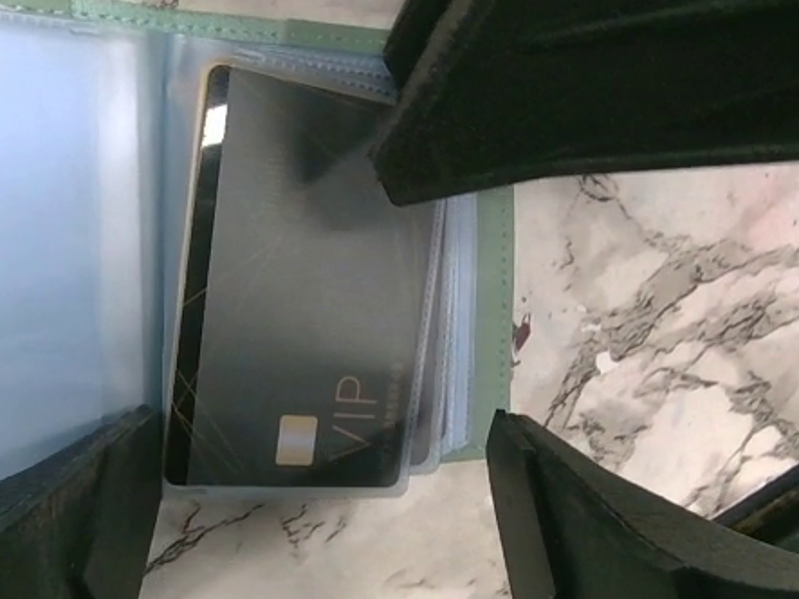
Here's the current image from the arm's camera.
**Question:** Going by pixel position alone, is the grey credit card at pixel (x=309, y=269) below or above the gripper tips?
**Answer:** Above

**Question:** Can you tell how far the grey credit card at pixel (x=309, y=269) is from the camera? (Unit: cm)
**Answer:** About 14.9cm

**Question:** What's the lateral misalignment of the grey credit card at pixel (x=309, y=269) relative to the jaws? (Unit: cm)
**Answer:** 0.3cm to the left

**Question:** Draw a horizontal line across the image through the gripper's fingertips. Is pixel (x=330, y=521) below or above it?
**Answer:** Below

